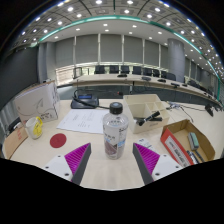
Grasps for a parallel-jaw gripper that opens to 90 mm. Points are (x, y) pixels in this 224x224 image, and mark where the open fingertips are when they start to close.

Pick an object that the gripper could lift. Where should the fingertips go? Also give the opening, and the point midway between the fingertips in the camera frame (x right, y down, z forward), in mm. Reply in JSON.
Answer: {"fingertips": [[99, 121], [130, 113]], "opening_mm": 81, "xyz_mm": [8, 14, 203]}

